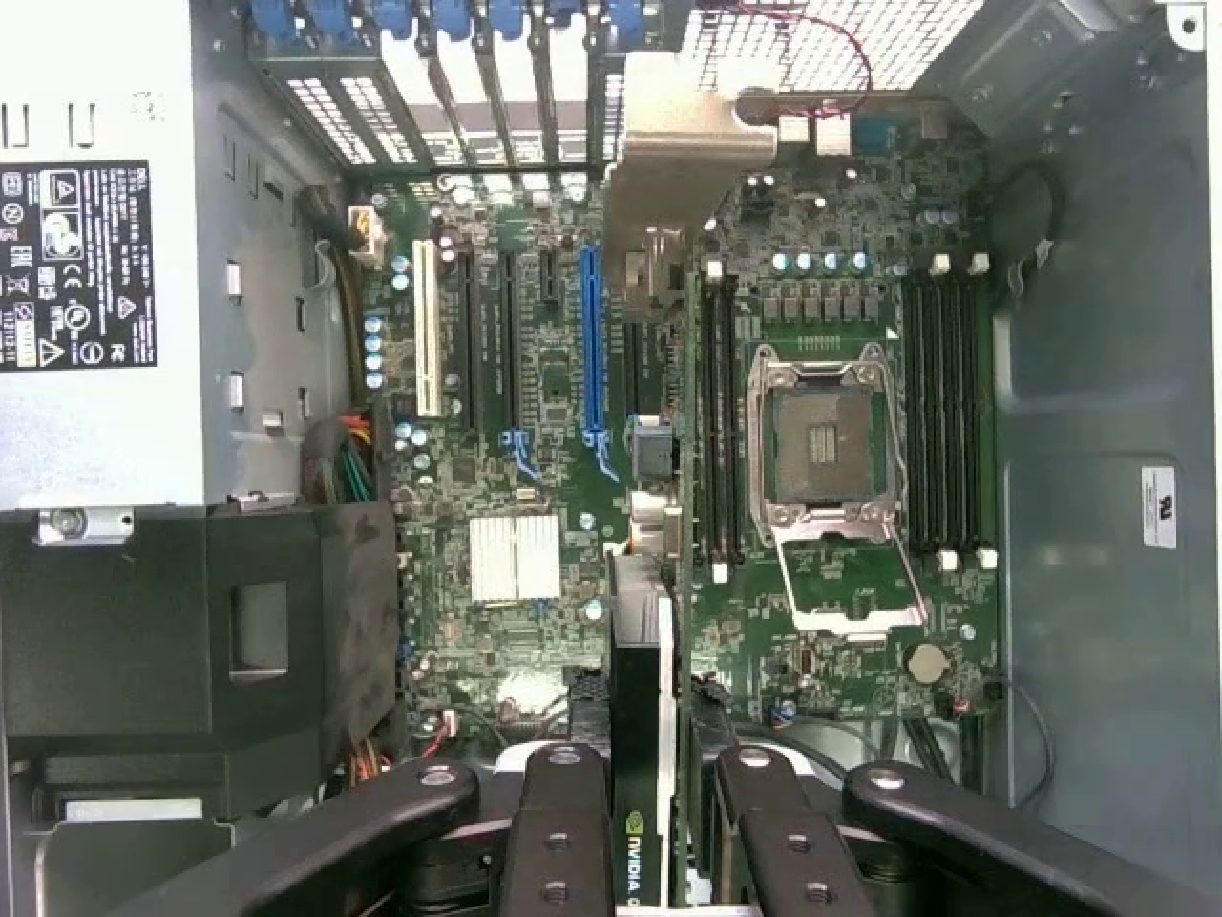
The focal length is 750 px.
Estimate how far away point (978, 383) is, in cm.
38.5
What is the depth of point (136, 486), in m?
0.23
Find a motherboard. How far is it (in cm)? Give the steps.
Pixel: (837, 514)
Edge pixels: (380, 433), (989, 413)
Size in the image = sqrt((989 - 380)**2 + (433 - 413)**2) = 609 px
Physical size ~ 31.0 cm
Depth = focal length * physical size / size in the image = 750 * 31.0 / 609 = 38.2 cm
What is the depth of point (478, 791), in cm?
9.7
